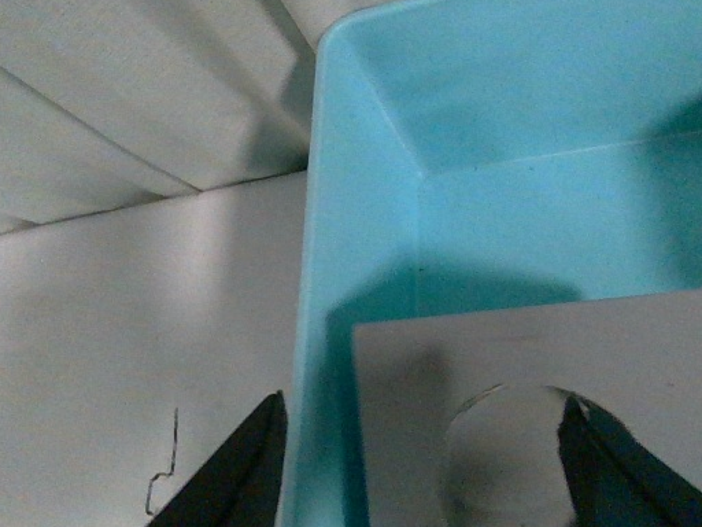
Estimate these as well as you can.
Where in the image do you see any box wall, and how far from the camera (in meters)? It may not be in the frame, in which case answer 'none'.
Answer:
(322, 221), 0.174 metres
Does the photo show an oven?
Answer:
no
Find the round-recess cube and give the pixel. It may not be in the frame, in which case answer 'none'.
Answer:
(636, 373)
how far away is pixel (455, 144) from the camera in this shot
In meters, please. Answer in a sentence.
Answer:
As far as I can tell, pixel (455, 144) is 0.262 metres from the camera.
